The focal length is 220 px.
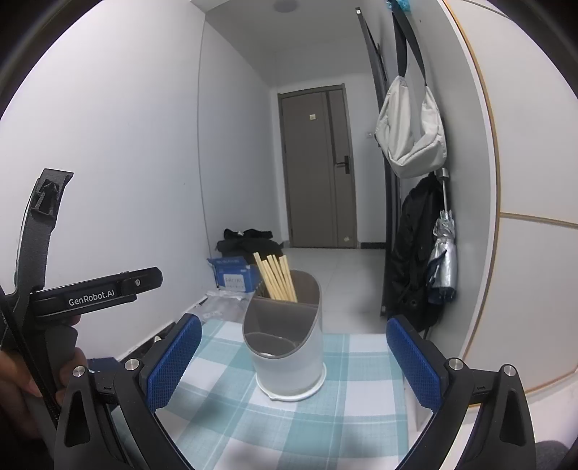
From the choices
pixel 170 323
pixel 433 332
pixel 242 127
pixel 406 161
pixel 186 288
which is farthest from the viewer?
pixel 242 127

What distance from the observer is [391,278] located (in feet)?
1.93

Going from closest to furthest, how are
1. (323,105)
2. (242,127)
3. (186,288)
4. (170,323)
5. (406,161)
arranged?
(406,161)
(170,323)
(186,288)
(242,127)
(323,105)

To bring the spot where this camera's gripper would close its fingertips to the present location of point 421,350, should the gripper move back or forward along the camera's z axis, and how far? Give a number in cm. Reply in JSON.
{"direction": "back", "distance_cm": 5.3}

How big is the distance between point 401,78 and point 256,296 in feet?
2.25

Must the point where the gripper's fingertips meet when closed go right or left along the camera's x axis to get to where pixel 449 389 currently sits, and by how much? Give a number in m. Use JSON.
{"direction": "right", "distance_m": 0.053}

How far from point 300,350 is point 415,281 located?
0.42m

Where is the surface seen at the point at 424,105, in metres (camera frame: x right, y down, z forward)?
(0.348, -0.392, 0.430)

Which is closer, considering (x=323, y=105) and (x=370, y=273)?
(x=370, y=273)

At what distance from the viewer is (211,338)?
1.452 feet

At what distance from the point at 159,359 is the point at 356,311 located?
132.2cm

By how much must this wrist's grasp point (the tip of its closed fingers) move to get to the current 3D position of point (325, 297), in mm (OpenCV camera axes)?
(205, 280, 1369)

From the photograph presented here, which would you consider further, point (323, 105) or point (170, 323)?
point (323, 105)

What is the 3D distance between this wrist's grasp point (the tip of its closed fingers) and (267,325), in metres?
0.21

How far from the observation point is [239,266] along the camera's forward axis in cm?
143.3

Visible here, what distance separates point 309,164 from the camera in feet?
8.23

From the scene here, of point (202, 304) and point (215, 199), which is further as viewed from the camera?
point (215, 199)

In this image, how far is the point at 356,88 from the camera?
203.7 cm

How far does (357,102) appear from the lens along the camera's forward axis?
2.09 metres

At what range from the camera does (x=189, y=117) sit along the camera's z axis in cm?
114.9

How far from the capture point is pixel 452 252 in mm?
437

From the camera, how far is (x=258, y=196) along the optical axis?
216.8 cm

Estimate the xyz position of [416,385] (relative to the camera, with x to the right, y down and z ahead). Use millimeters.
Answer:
(51, 56, 70)

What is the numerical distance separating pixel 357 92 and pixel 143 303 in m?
2.82

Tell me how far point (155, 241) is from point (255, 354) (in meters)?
1.03

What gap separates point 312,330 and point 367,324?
992 mm

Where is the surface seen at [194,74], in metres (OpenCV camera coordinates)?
(-0.718, -1.252, 1.088)
